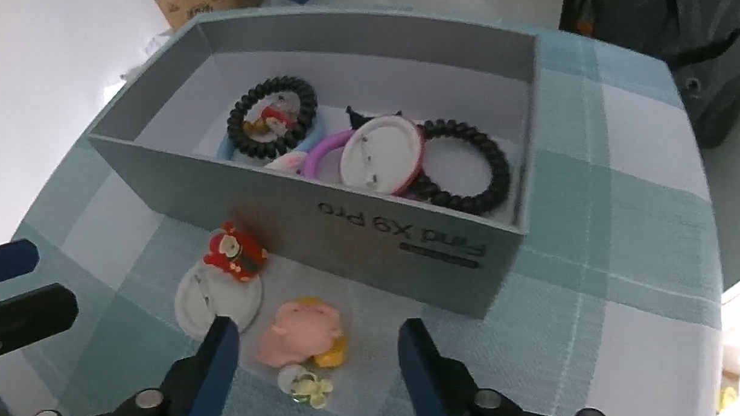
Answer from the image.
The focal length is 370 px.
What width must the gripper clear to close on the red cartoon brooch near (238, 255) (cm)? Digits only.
1.8
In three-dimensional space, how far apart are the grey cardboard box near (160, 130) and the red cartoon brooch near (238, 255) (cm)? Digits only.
9.4
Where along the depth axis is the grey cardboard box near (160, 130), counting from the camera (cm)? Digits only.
18.7
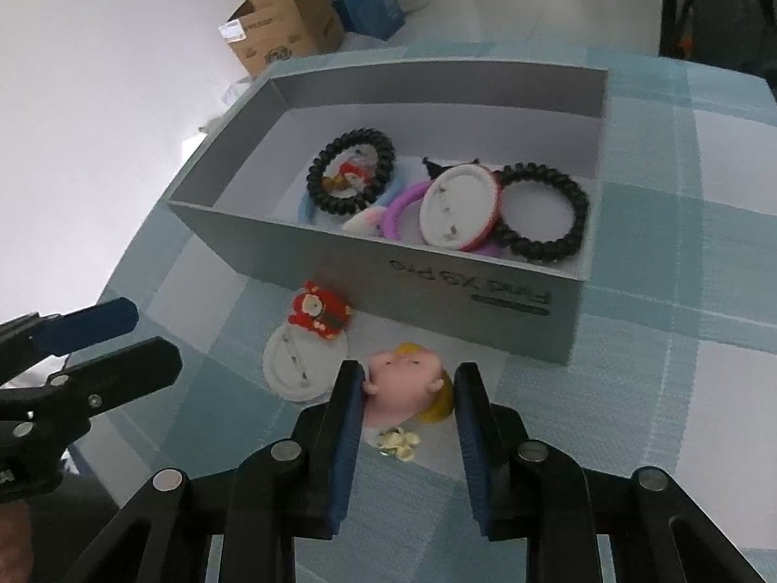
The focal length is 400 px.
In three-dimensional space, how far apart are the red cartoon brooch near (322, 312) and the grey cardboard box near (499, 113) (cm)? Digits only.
11.6
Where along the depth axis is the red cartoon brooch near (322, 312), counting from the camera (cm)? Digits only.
16.0
